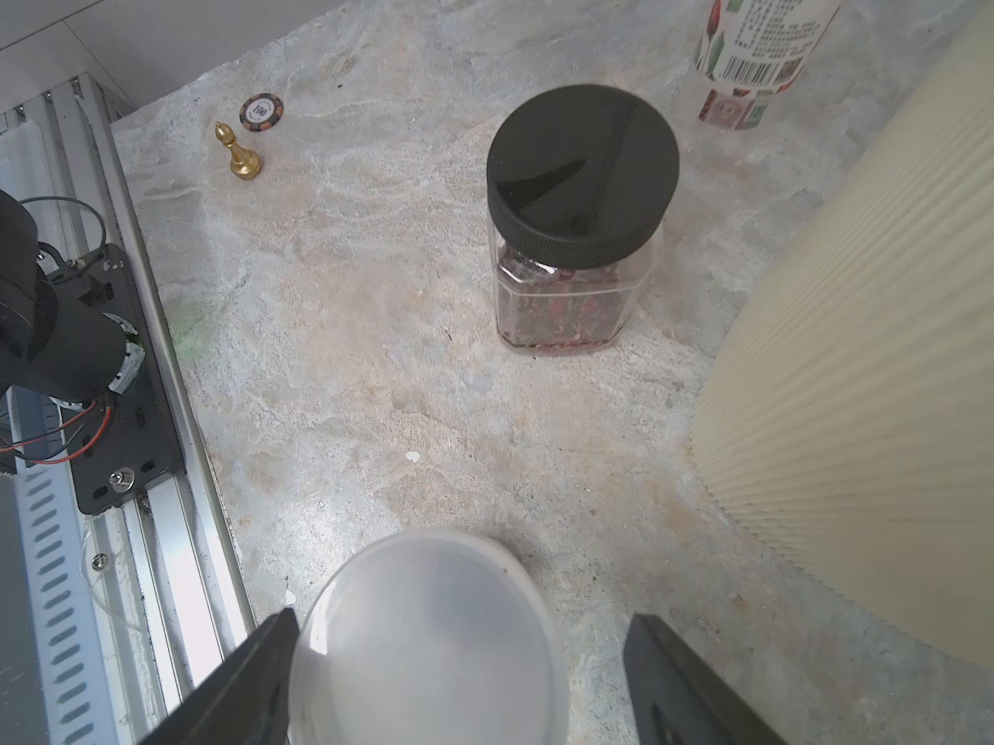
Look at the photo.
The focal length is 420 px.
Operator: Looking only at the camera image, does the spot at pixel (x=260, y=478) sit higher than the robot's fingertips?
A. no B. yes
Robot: B
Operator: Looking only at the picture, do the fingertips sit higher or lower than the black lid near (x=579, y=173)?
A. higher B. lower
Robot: B
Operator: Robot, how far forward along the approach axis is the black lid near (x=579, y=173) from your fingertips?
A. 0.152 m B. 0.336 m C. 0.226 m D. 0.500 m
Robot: A
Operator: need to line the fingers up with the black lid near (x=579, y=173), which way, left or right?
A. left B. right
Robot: B
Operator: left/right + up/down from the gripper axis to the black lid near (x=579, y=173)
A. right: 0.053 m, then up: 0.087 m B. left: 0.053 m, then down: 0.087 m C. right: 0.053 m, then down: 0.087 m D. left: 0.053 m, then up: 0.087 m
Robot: A
